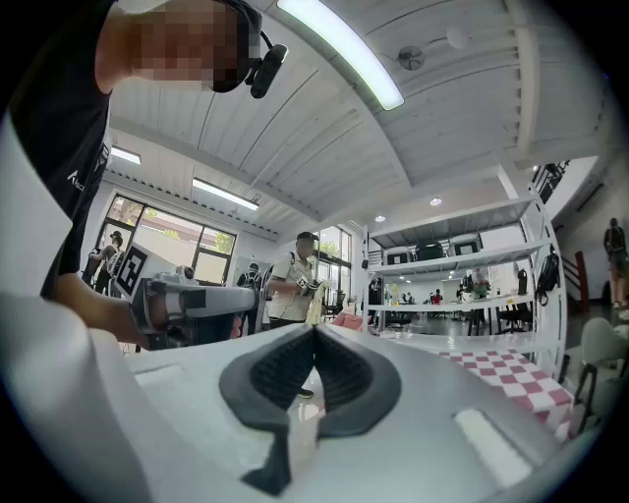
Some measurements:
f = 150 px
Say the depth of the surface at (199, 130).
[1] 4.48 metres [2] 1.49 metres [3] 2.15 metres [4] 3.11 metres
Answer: [2]
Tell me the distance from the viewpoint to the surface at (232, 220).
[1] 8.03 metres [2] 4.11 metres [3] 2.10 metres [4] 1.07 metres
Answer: [2]
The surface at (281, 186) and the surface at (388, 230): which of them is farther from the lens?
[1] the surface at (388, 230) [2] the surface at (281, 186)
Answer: [2]
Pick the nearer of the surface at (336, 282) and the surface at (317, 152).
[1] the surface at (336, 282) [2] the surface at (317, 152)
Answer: [2]
